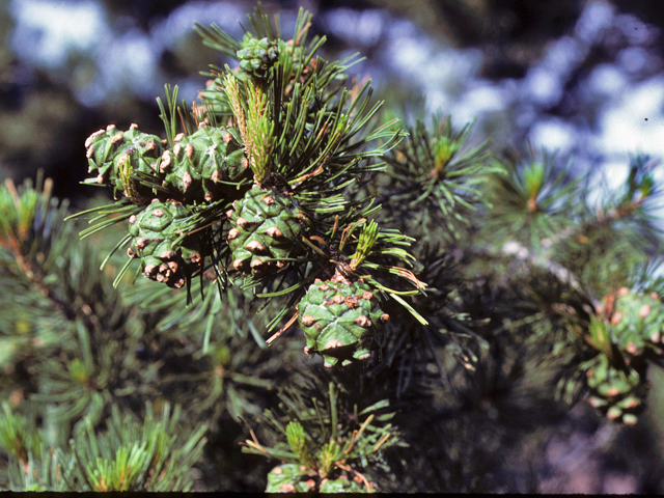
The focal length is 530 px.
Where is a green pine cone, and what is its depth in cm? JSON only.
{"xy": [340, 320], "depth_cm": 30.3}
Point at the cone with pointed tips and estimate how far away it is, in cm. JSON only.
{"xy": [263, 231], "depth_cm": 30.4}
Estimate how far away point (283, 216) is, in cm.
30.9
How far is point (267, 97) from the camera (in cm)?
33.2
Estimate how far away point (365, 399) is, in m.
0.408
